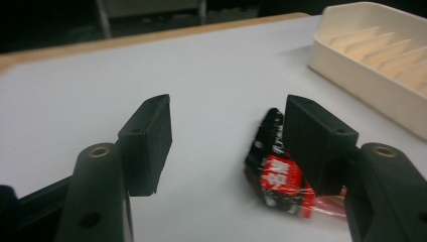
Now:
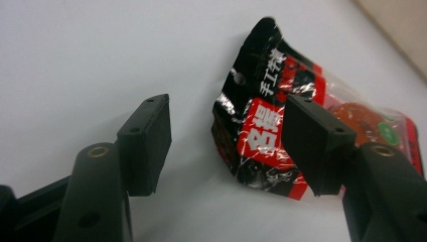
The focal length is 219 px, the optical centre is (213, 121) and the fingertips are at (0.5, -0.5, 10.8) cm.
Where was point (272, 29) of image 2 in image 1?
[277, 114]
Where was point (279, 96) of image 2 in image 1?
[287, 153]
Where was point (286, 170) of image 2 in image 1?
[296, 195]
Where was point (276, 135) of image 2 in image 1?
[287, 176]
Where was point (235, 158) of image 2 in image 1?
[260, 191]
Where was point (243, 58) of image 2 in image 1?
[260, 133]
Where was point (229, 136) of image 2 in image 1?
[255, 177]
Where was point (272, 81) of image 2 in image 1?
[281, 144]
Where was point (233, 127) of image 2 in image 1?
[257, 172]
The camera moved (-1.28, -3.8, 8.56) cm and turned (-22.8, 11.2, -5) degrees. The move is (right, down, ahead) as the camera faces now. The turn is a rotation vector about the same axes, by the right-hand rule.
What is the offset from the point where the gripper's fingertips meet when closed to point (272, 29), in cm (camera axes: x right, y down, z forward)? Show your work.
In image 1: (277, 114)
Lens distortion: small
Corrected for the turn = (277, 114) rotated by (22.8, -11.2, 5) degrees = (240, 27)
Shift in x = 240 - 272 = -32 px
Pixels from centre = 240 - 213 = 27 px
Depth = (focal length * move right - pixels from centre * move ahead) / shift = (219 * (-1.28) - 27 * 8.56) / (-32) = (-280.32 - 231.12) / (-32) = -511.44 / (-32) = 16.0 cm
Right of the camera = (x - centre x) * depth / focal length = (272 - 213) * 16.0 / 219 = 4.3 cm
Down from the camera = (y - centre y) * depth / focal length = (29 - 121) * 16.0 / 219 = -6.7 cm
From the fingertips = (right, down, depth) - fingertips = (4.3, -6.7, 16.0) - (0.5, -0.5, 10.8) = (3.8, -6.2, 5.2) cm
Between the fingers? no
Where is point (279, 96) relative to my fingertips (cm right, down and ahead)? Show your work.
In image 1: (287, 153)
Lens distortion: small
Corrected for the turn = (287, 153) rotated by (22.8, -11.2, 5) degrees = (243, 69)
Shift in x = 243 - 279 = -36 px
Pixels from centre = 243 - 213 = 30 px
Depth = (focal length * move right - pixels from centre * move ahead) / shift = (219 * (-1.28) - 30 * 8.56) / (-36) = (-280.32 - 256.8) / (-36) = -537.12 / (-36) = 14.9 cm
Right of the camera = (x - centre x) * depth / focal length = (279 - 213) * 14.9 / 219 = 4.5 cm
Down from the camera = (y - centre y) * depth / focal length = (96 - 121) * 14.9 / 219 = -1.7 cm
From the fingertips = (right, down, depth) - fingertips = (4.5, -1.7, 14.9) - (0.5, -0.5, 10.8) = (4.0, -1.2, 4.1) cm
Between the fingers? no
